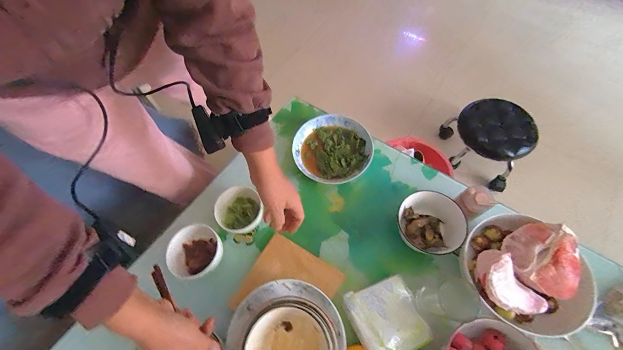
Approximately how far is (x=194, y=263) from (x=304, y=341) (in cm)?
26.5

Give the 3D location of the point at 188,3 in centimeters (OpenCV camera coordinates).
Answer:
(-12.6, -17.6, 27.3)

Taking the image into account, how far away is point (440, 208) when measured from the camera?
54.8 cm

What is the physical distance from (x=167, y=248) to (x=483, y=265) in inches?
22.52

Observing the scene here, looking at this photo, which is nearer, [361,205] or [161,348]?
[161,348]

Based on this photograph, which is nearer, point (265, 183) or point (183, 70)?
point (265, 183)

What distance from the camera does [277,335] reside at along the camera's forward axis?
44.4 centimetres

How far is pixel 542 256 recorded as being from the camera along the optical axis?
0.460 metres

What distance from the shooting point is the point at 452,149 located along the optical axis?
1.217 meters

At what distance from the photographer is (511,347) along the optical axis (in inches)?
16.71

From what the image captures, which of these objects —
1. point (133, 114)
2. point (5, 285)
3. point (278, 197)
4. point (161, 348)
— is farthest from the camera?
point (133, 114)

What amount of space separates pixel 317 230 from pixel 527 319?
1.302 feet

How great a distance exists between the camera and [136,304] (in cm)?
32.5

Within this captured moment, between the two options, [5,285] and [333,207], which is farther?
[333,207]

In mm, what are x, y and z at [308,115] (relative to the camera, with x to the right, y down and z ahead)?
(-8, -167, 743)

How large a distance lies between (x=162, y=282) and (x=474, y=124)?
1.136 metres

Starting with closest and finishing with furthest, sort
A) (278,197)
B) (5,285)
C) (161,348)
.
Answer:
(5,285)
(161,348)
(278,197)

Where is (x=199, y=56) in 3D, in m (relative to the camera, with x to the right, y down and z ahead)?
(-0.138, -0.147, 0.329)

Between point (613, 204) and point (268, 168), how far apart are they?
1571mm

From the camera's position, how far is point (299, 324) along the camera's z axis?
448 mm

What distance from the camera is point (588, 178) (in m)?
1.184

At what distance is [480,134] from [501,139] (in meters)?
0.085

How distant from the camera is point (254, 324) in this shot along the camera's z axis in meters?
0.408
